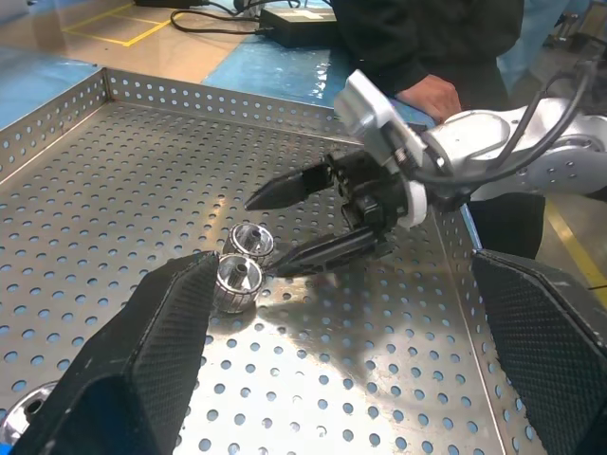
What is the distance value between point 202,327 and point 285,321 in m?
0.16

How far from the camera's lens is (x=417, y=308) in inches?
10.37

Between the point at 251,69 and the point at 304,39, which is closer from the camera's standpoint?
the point at 251,69

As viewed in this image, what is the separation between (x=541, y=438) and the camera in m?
0.07

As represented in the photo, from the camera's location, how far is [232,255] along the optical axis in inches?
9.71

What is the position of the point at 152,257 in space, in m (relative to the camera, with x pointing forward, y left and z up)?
(0.275, 0.112, -0.019)

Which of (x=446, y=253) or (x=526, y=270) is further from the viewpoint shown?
(x=446, y=253)

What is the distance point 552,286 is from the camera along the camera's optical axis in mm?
72

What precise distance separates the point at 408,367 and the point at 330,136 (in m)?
0.30

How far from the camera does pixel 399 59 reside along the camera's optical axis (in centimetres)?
61.8

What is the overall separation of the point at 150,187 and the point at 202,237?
8.5 cm

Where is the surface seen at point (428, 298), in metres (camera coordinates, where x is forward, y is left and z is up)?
(0.273, -0.091, -0.049)

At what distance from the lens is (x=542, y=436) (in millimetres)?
72

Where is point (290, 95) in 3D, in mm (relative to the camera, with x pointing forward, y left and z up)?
(533, 19, 196)

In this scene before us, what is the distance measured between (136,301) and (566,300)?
82 millimetres

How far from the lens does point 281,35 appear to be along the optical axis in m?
0.73

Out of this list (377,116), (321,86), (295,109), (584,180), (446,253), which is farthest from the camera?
(321,86)

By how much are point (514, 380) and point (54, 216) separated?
33.0 centimetres

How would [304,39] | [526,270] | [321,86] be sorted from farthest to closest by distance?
1. [304,39]
2. [321,86]
3. [526,270]

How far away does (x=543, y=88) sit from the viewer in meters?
0.23

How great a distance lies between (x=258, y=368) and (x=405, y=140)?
16.0cm

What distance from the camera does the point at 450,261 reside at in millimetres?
309

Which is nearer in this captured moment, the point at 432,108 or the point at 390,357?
the point at 390,357
